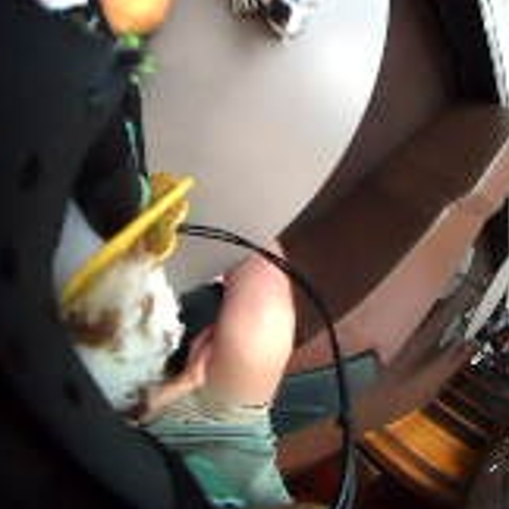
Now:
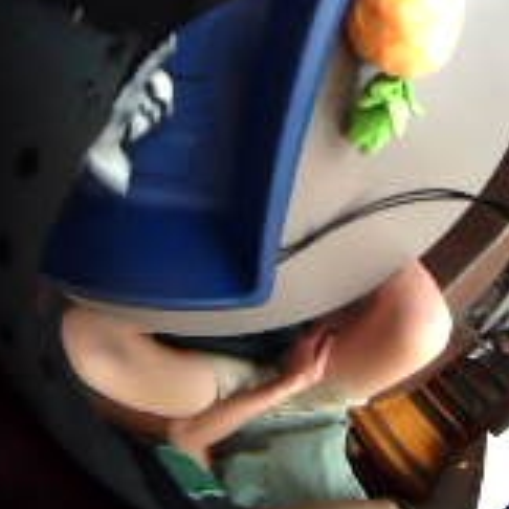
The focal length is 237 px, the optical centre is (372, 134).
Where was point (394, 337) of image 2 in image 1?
[219, 313]
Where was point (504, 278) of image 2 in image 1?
[487, 271]
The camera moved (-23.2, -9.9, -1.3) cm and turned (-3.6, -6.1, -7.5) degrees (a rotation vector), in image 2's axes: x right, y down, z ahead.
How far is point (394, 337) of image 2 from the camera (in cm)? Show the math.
Match in image 1: (219, 313)
Lens distortion: too large to triangulate
Depth ≈ 27.1 cm
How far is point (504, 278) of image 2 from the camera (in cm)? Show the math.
Match in image 1: (487, 271)
Lens distortion: too large to triangulate
Depth ≈ 268.2 cm
